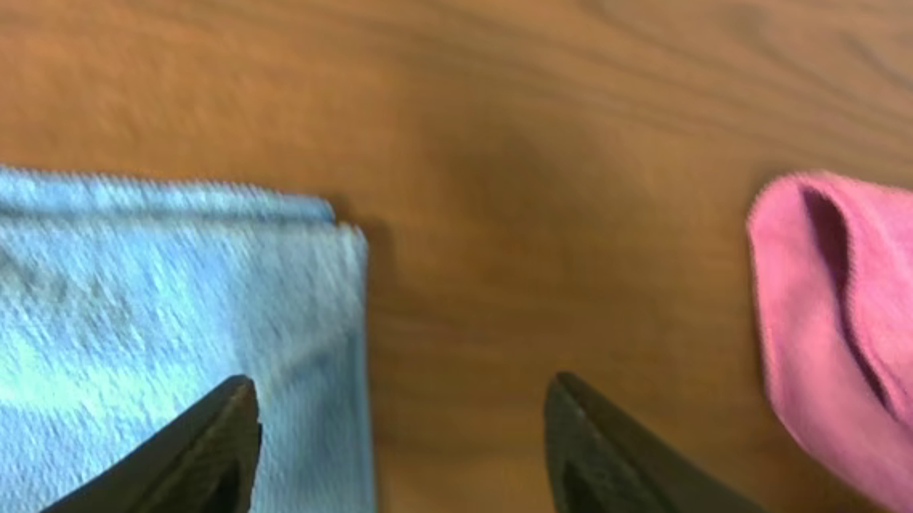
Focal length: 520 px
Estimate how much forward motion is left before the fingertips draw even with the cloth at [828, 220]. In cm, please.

13.6 cm.

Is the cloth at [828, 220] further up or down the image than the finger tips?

Up.

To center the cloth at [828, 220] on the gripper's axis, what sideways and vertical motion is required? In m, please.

0.189 m to the right, then 0.021 m down.

